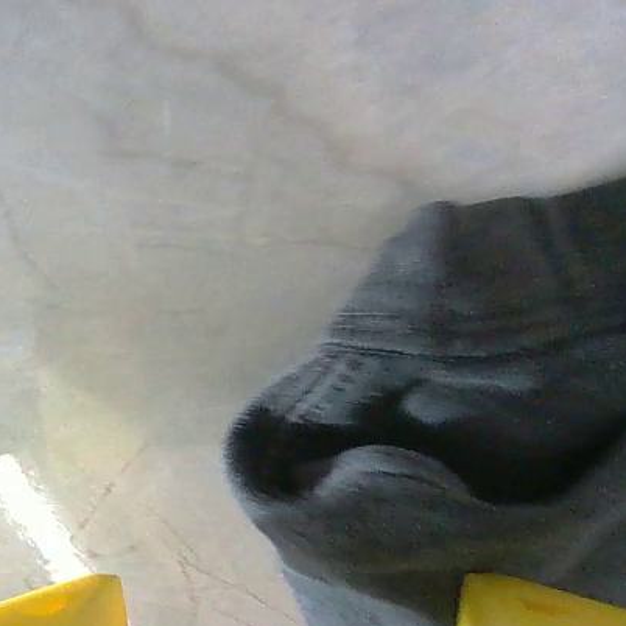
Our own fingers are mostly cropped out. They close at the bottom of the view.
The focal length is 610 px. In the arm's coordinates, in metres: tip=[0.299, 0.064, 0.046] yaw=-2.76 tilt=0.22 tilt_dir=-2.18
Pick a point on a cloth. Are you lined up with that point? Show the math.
Cloth: at (545, 435)
Where the gripper would land: (285, 581)
Error right in the picture ~ 0.044 m
Error up in the picture ~ 0.021 m
Picture right, in the arm's axes = (cos(yaw), sin(yaw)) = (cos(-2.76), sin(-2.76)) = (-0.928, -0.372)
Picture up, in the arm's axes = (-sin(yaw), cos(yaw)) = (0.372, -0.928)
Move = error right * picture right + error up * picture up = 0.044 * (-0.928, -0.372) + 0.021 * (0.372, -0.928) = (-0.033, -0.036) m
Goal = tip + move = (0.299, 0.064) + (-0.033, -0.036) = (0.266, 0.028) m
Distance to move = sqrt((-0.033)**2 + (-0.036)**2) = 0.049 m
Lined up (within 0.02 m)? 0.049 >= 0.02, so no
